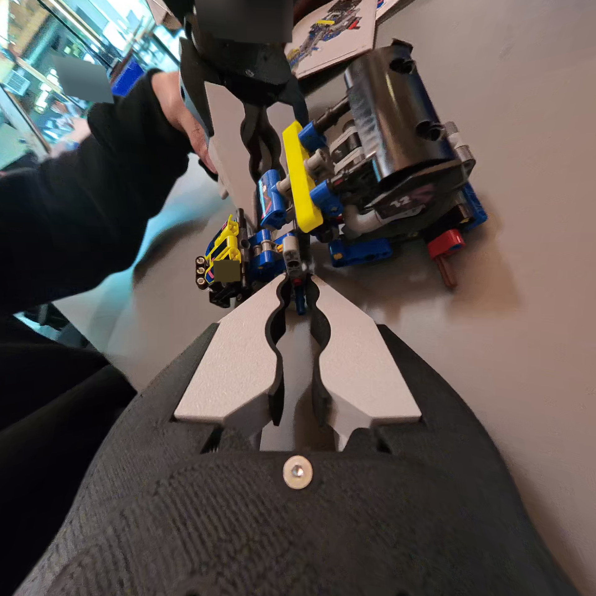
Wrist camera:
Between the point at (54, 253) and the point at (333, 122), the one more in the foreground is the point at (333, 122).
Between the point at (399, 124) and the point at (358, 36), the one that lies farther from the camera is the point at (358, 36).
Of the two, the point at (336, 130) and the point at (179, 334), the farther is the point at (179, 334).
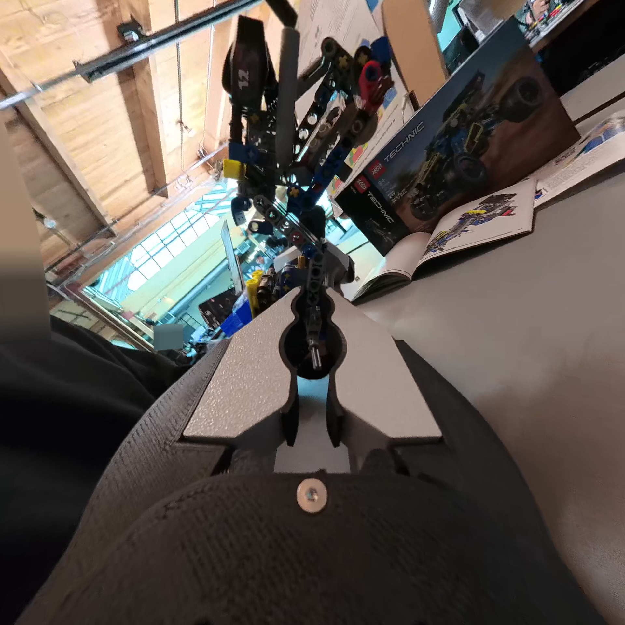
Between the point at (579, 111) and the point at (166, 428), the one more in the foreground is the point at (166, 428).
Between the point at (13, 100) and the point at (62, 279), the one that lies farther from the camera is the point at (62, 279).
Of the two, the point at (335, 343) and the point at (503, 68), the farther is the point at (503, 68).
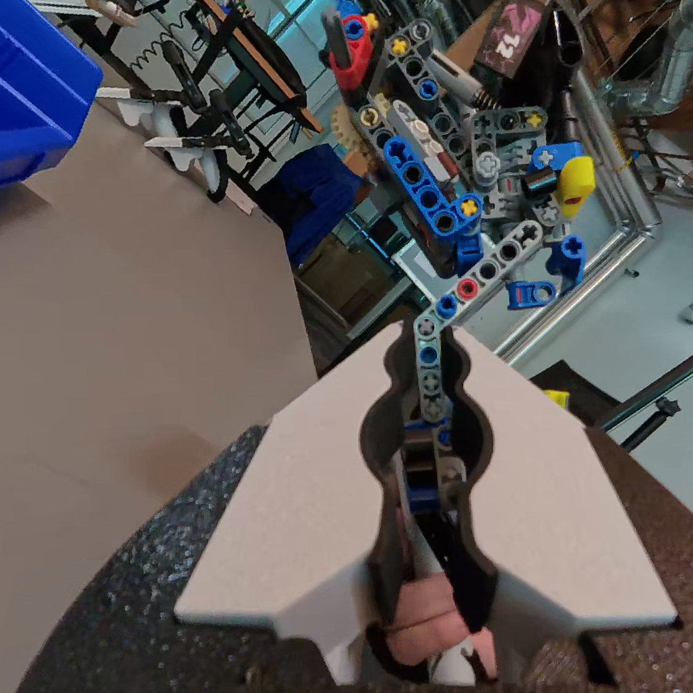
Between the point at (92, 451) and the point at (318, 611), the one more in the foreground is the point at (318, 611).
Between the point at (106, 482) and the point at (426, 12), the one that lies farther from the camera is the point at (426, 12).
Of the two, the point at (628, 482) and the point at (41, 215), the farther is the point at (41, 215).
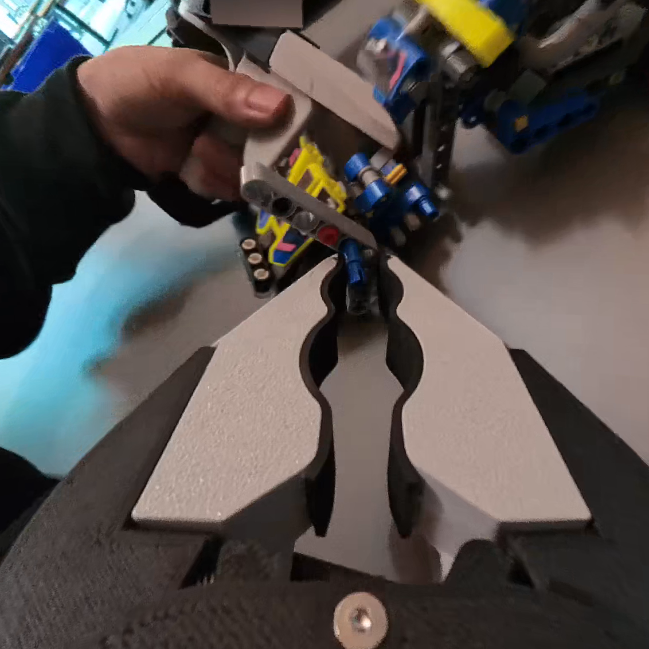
Between the point at (247, 227) and the point at (387, 406), the one more in the foreground is the point at (387, 406).
Between the point at (194, 475) and the point at (618, 124), the one that lies farther from the camera is the point at (618, 124).
Of the two, the point at (319, 494) and the point at (356, 350), the farther is the point at (356, 350).
